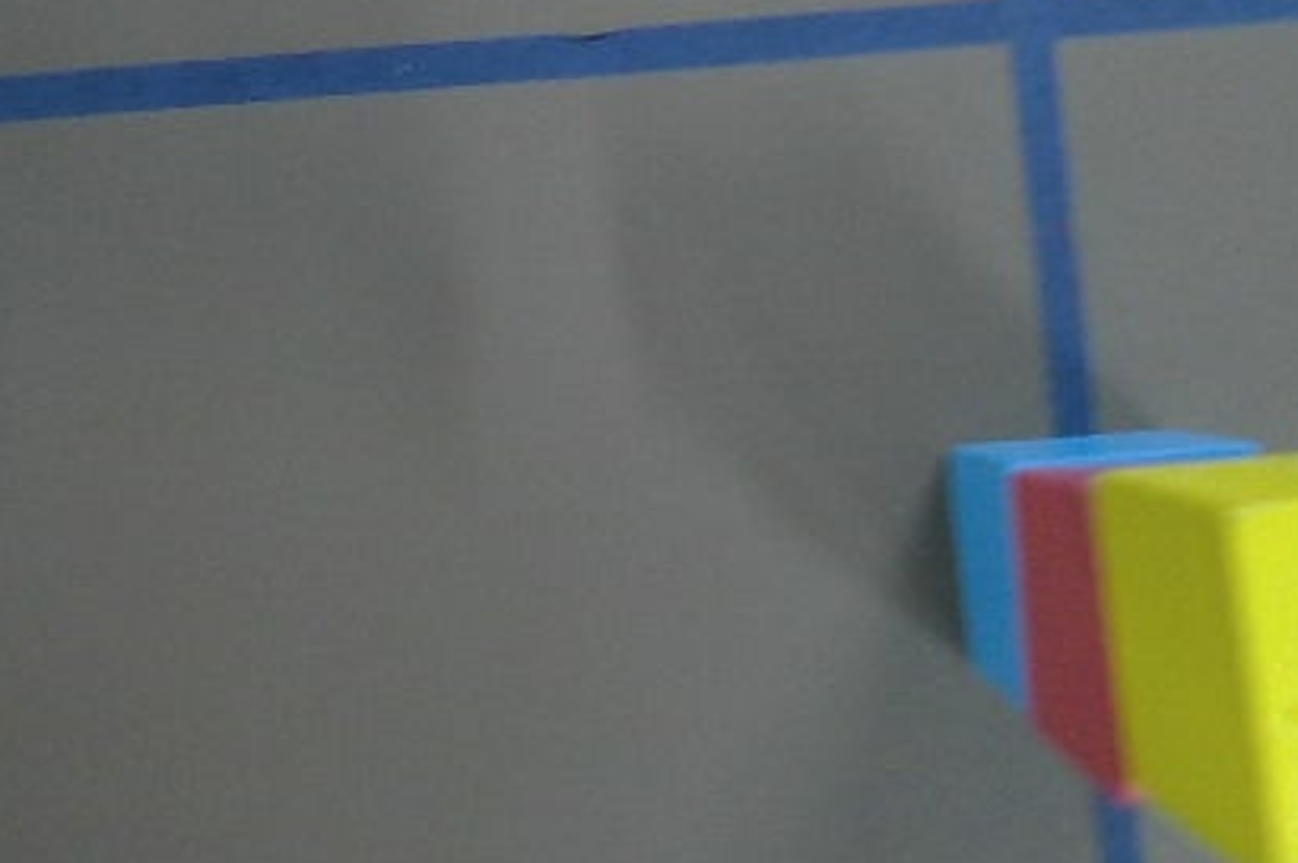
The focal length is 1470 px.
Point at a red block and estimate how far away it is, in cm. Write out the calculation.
Pixel: (1058, 547)
Edges: (1050, 472), (1086, 771)
Size in pixels = sqrt((1086 - 1050)^2 + (771 - 472)^2) = 301 px
Actual size: about 5.1 cm
Depth = focal length * actual size / size in pixels = 1470 * 5.1 / 301 = 24.9 cm
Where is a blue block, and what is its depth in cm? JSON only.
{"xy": [982, 467], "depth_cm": 29.5}
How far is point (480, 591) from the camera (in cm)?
32.2
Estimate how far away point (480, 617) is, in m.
0.322
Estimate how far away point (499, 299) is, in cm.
32.0
